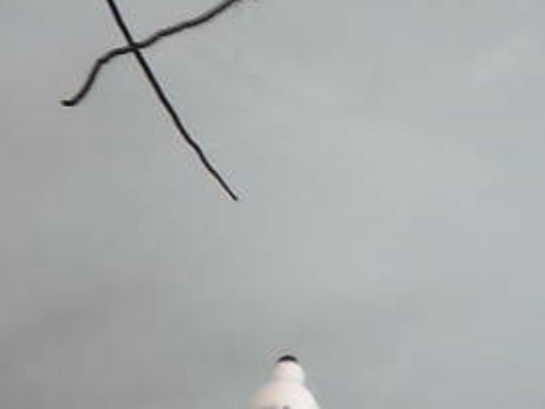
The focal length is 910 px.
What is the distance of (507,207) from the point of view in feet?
0.947

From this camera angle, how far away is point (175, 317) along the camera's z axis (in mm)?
343

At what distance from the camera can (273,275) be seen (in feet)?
1.062

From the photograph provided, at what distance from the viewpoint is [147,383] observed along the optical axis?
1.172 ft

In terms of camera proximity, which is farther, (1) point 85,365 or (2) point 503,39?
(1) point 85,365

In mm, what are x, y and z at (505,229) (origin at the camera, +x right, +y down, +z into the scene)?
(76, 8, 291)

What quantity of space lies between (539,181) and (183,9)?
12.7 cm

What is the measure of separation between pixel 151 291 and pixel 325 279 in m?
0.069

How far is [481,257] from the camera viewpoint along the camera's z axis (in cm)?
29.7

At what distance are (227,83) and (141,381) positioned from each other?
0.415 feet

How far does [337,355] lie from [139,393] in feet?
0.283

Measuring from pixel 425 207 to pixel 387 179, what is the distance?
0.051 ft

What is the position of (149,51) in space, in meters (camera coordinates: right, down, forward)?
(-0.041, -0.051, 0.312)

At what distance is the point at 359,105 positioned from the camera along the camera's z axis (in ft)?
0.964

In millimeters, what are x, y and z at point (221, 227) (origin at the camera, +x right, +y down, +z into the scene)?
(-18, 8, 325)

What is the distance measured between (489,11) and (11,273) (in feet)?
0.682

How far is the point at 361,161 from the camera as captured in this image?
0.299 metres

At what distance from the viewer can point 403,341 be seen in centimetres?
31.6

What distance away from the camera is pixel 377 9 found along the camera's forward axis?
282 mm
